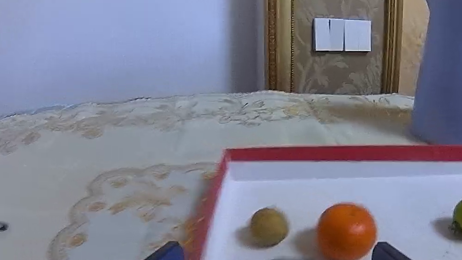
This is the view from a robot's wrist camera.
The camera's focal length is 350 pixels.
1. Before I do anything, I need to know how wide the yellowish fruit @ (269,226) is.
2.7 cm
2. the yellowish fruit @ (269,226) or the tray @ (410,188) nearer to camera
The yellowish fruit
